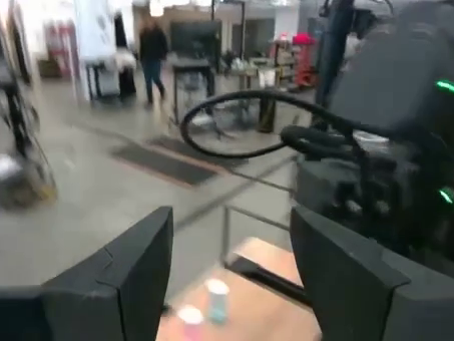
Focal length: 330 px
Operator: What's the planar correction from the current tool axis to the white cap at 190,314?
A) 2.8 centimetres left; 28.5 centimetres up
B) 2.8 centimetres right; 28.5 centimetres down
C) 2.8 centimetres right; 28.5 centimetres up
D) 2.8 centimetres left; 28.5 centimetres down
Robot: D
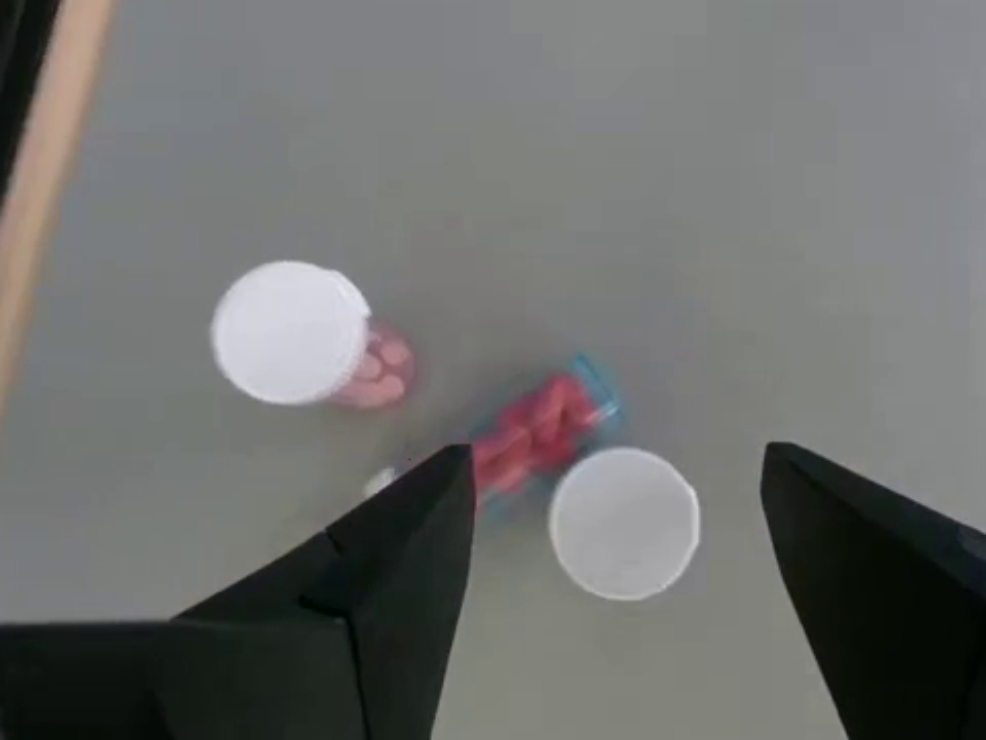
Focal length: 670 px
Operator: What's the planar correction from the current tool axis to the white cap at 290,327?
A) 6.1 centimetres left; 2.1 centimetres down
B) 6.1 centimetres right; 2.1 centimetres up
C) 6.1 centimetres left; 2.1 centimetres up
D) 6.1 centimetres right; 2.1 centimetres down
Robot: C
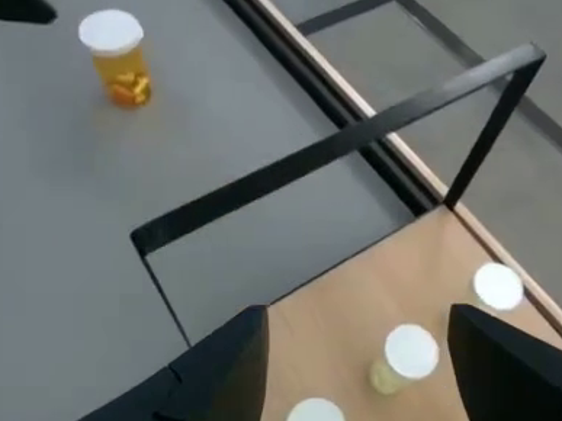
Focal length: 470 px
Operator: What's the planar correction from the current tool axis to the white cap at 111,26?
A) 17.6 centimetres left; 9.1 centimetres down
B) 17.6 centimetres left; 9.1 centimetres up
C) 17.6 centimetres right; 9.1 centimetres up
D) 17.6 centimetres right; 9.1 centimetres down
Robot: B
